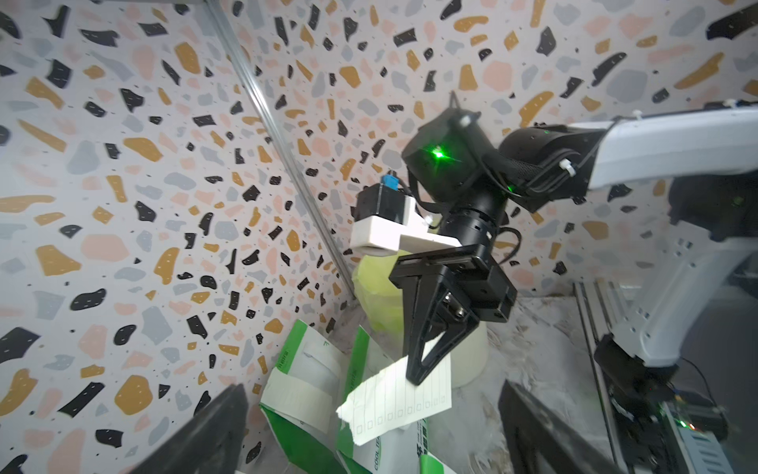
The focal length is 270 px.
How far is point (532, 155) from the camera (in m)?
0.269
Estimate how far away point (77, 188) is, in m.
0.459
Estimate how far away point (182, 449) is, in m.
0.066
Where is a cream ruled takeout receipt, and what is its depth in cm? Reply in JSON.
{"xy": [388, 402], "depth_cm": 20.7}
